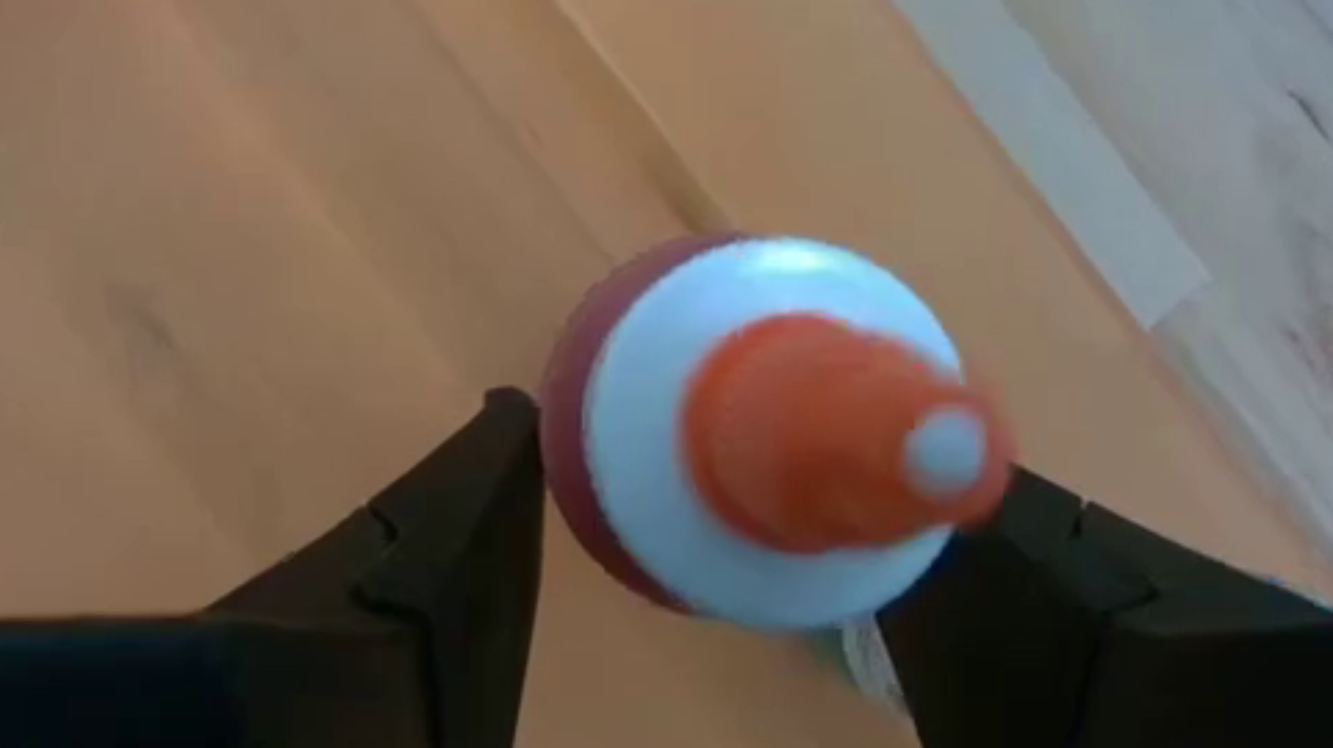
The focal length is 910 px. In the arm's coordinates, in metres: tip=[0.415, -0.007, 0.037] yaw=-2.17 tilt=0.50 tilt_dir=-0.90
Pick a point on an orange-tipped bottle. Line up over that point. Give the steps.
Orange-tipped bottle: pixel (785, 430)
Spot straight below the gripper: (623, 407)
Gap right in the picture ≈ -0.006 m (measured in the arm's xy plane; from this camera angle, the point appears right of the landing spot)
Gap up in the picture ≈ 0.002 m
Picture right, in the arm's axes = (cos(yaw), sin(yaw)) = (cos(-2.17), sin(-2.17)) = (-0.564, -0.826)
Picture up, in the arm's axes = (-sin(yaw), cos(yaw)) = (0.826, -0.564)
Move = gap right * picture right + gap up * picture up = -0.006 * (-0.564, -0.826) + 0.002 * (0.826, -0.564) = (0.005, 0.004) m
Goal = tip + move = (0.415, -0.007) + (0.005, 0.004) = (0.420, -0.003) m
Distance to move = sqrt(0.005^2 + 0.004^2) = 0.006 m
Lined up to begin with (within 0.02 m)? 0.006 < 0.02, so yes
